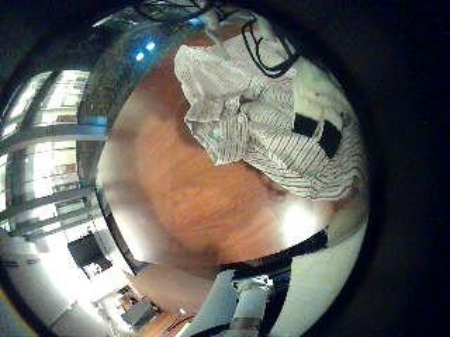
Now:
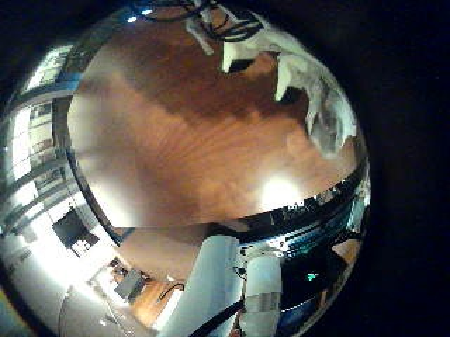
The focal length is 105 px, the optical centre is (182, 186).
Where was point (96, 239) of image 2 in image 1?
[110, 264]
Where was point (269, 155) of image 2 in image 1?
[232, 232]
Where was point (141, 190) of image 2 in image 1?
[161, 240]
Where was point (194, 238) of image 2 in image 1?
[209, 272]
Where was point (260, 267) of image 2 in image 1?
[248, 298]
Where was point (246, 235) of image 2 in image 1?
[239, 273]
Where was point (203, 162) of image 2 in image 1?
[196, 232]
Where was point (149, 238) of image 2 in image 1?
[164, 270]
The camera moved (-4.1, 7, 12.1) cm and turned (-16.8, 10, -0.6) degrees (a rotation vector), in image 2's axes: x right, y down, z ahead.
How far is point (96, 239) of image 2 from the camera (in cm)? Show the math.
Match in image 1: (110, 264)
Lens distortion: too large to triangulate
Depth ≈ 427.5 cm
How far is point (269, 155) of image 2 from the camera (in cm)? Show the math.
Match in image 1: (232, 232)
Lens distortion: too large to triangulate
Depth ≈ 10.2 cm
